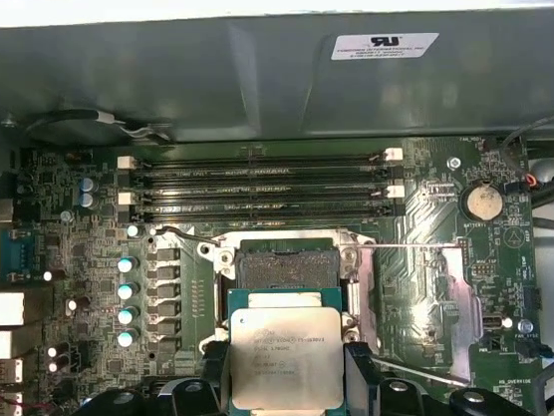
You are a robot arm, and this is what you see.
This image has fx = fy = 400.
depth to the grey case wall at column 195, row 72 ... 5.5 in
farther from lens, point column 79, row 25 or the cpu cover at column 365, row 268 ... The cpu cover at column 365, row 268
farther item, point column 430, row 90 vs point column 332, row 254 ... Point column 332, row 254
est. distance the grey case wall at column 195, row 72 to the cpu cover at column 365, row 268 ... 5.4 in
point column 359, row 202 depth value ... 9.0 in
